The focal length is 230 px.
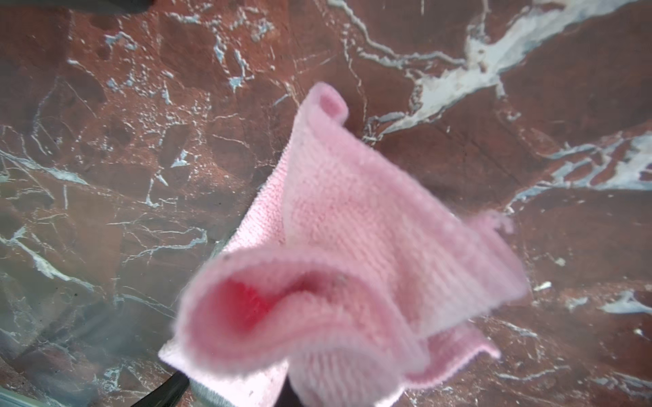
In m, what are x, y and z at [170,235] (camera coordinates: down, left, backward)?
(0.024, 0.111, -0.168)

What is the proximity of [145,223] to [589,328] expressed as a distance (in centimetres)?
28.5

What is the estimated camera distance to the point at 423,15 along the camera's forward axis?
0.314ft

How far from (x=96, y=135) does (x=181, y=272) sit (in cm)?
10.5

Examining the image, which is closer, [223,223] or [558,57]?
[558,57]

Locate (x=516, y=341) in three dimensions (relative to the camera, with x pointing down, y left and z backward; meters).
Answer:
(0.079, -0.117, -0.137)

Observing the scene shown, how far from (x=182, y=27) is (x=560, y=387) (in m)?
0.29

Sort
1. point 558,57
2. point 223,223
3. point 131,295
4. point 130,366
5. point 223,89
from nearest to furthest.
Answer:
point 558,57
point 223,89
point 223,223
point 131,295
point 130,366

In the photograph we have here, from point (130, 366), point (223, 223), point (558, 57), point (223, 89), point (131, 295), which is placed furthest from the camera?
point (130, 366)

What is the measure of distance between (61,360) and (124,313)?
16.0cm

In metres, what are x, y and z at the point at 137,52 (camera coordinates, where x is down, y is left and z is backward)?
(-0.077, 0.103, -0.128)

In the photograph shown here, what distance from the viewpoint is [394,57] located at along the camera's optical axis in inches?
4.05

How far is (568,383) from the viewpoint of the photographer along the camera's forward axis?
13.9 centimetres

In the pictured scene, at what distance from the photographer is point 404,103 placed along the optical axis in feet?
0.35

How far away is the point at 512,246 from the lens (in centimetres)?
11.9

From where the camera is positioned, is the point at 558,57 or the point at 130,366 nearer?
the point at 558,57

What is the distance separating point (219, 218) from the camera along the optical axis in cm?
15.4

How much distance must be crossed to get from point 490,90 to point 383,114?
0.04 m

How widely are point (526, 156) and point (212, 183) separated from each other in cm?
16.9

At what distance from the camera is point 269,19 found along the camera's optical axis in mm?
108

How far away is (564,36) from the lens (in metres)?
0.09

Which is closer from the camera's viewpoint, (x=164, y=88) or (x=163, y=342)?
(x=164, y=88)

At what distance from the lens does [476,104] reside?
10.2 cm
